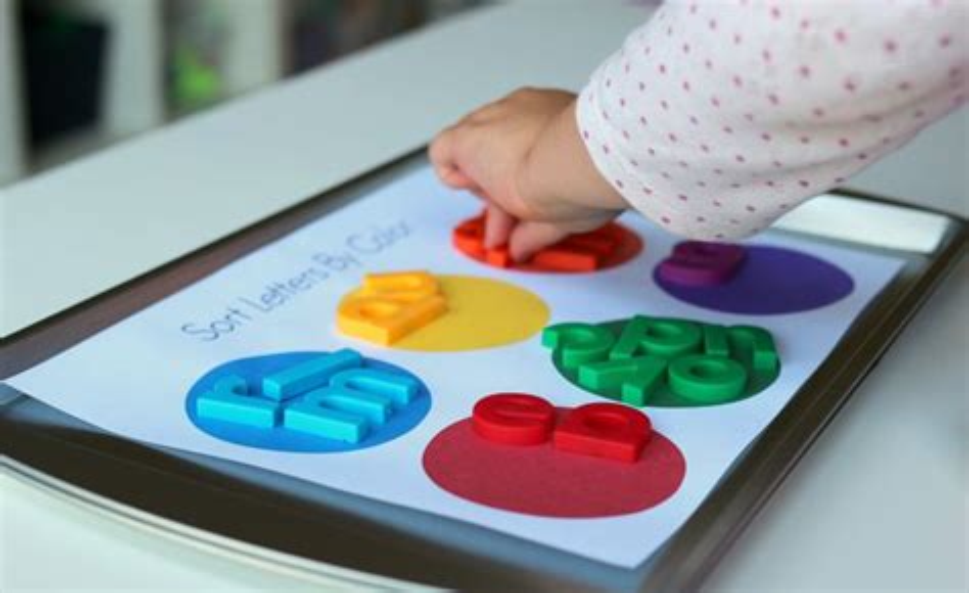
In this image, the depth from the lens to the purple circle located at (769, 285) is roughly 0.872 m.
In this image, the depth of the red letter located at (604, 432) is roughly 0.739 m.
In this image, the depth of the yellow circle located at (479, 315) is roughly 0.838 m.
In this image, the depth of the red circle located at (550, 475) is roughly 0.722 m.
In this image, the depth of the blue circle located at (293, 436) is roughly 0.743 m.
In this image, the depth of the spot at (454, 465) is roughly 0.727 m.
